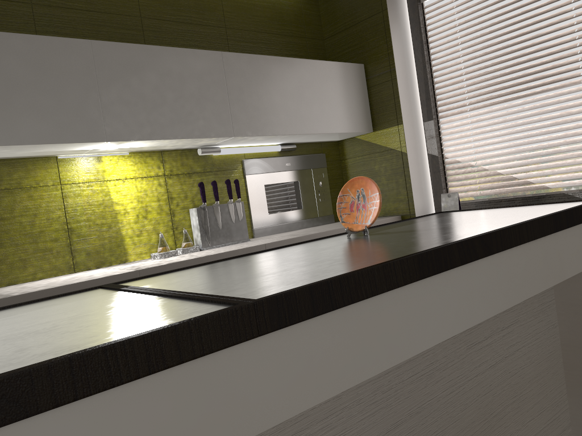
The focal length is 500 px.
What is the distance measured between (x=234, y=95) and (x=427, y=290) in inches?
70.6

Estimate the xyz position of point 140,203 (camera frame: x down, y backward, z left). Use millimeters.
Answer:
(-73, -2550, 761)

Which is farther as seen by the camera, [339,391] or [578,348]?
[578,348]

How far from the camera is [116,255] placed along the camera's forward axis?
8.06 ft

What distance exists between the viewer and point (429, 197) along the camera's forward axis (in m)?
3.16

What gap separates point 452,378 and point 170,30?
225 cm

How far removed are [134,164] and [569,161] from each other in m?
2.19

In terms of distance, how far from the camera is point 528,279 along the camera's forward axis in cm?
131

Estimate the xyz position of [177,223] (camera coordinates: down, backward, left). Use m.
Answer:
(0.03, -2.67, 0.60)

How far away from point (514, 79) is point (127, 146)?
202cm

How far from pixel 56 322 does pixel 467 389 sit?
1135mm

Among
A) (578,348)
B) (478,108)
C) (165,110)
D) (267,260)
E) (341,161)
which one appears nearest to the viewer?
(267,260)

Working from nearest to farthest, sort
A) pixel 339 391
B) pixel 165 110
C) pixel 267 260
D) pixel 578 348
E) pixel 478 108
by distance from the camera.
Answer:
1. pixel 339 391
2. pixel 267 260
3. pixel 578 348
4. pixel 165 110
5. pixel 478 108

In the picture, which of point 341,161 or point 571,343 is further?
point 341,161

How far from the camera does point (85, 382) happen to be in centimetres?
60

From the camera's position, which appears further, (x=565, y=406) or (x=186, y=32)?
(x=186, y=32)

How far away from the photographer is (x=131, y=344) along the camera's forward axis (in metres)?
0.64

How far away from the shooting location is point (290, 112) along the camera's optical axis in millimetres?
2776

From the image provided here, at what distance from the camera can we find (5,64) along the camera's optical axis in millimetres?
1905

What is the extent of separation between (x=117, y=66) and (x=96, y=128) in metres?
0.30

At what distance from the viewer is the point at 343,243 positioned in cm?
148

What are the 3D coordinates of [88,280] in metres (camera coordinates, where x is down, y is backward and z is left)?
(0.24, -1.92, 0.77)

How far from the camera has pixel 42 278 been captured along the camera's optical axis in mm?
2243
